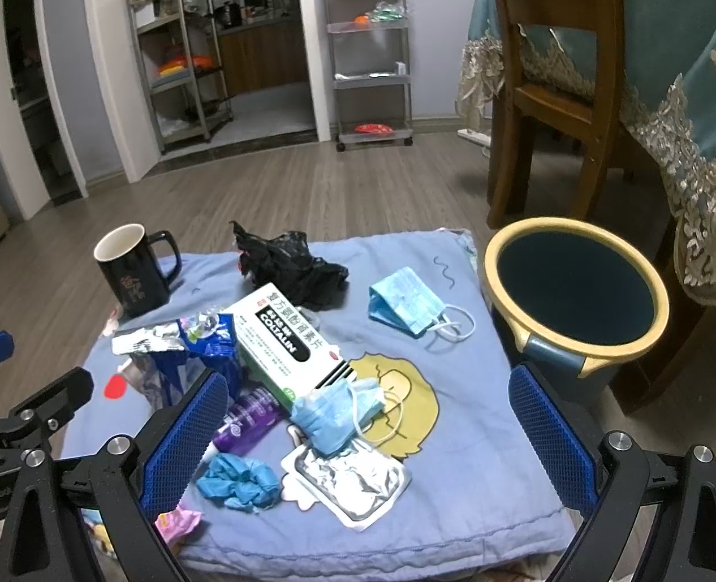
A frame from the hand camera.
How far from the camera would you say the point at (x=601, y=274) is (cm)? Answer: 44 centimeters
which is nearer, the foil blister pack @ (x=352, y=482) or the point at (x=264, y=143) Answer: The foil blister pack @ (x=352, y=482)
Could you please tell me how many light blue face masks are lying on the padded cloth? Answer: Two face masks.
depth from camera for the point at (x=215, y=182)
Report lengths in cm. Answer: 137 centimeters
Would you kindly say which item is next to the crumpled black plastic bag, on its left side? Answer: The black mug is to the left of the crumpled black plastic bag.
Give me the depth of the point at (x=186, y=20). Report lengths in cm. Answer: 142 centimeters
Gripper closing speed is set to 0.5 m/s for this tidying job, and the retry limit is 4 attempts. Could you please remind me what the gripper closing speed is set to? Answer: The gripper closing speed is set to 0.5 m/s.
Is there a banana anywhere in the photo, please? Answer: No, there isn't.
